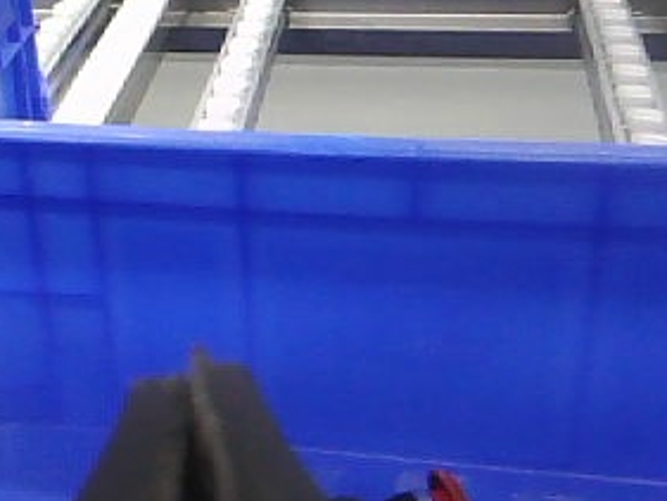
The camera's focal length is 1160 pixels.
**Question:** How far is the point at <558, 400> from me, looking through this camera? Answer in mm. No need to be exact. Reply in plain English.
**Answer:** The point at <558, 400> sits about 494 millimeters away.

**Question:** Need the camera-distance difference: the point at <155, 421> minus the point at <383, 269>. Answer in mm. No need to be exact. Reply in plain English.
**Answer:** Close to -368 millimeters.

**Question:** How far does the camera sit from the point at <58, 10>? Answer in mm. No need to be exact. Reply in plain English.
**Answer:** The point at <58, 10> sits about 973 millimeters away.

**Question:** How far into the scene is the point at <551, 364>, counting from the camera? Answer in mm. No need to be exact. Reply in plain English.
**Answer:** It's about 485 millimeters away.

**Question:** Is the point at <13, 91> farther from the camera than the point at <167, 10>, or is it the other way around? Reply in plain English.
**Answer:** My answer is the point at <167, 10>.

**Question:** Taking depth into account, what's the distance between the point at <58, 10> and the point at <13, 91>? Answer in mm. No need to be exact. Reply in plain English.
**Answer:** Straight line: 273 millimeters.

